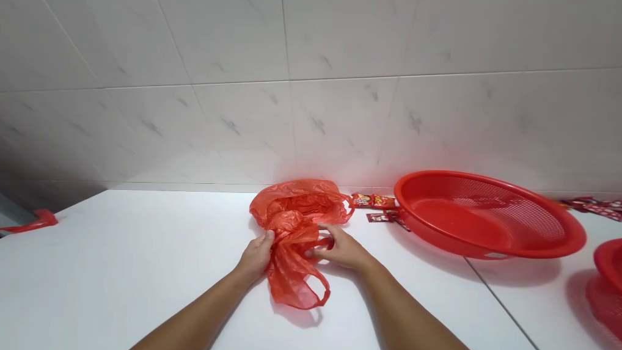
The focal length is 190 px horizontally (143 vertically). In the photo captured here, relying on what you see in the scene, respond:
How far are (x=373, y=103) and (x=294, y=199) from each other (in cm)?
40.3

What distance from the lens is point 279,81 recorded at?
0.48 meters

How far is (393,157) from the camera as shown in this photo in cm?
60.1

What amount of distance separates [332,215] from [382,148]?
29.9cm

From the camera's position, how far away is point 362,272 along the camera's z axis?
0.34m

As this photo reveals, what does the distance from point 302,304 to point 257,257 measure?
13.3 centimetres

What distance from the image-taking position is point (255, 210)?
1.548 ft

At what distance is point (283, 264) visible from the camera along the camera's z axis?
13.59 inches

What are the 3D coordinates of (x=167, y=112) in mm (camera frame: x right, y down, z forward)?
(-413, -235, 560)

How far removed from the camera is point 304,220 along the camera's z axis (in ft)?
1.27

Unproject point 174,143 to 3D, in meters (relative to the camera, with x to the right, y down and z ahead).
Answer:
(-0.443, -0.133, 0.623)

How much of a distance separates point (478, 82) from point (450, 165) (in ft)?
0.92

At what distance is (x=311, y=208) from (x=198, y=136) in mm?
458

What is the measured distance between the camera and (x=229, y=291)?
31.4 cm

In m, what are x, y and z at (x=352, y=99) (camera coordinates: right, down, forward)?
(0.101, -0.243, 0.497)

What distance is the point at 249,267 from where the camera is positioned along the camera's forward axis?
348 millimetres

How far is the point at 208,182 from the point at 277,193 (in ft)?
1.15

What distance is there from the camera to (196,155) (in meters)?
0.64
